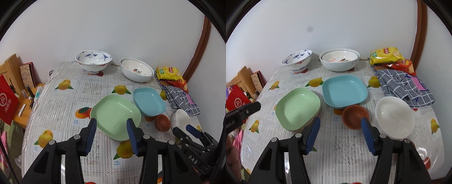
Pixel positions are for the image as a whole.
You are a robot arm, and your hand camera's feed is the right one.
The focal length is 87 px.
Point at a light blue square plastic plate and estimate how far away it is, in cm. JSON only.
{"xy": [344, 91], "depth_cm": 31.1}
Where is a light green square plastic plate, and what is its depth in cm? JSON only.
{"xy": [297, 108], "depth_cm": 26.2}
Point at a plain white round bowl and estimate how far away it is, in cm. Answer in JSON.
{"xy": [395, 116], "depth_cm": 21.3}
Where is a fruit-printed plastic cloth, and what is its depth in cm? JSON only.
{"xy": [339, 145], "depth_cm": 19.6}
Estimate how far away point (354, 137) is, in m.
0.210
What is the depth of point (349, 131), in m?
0.222
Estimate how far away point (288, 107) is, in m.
0.262
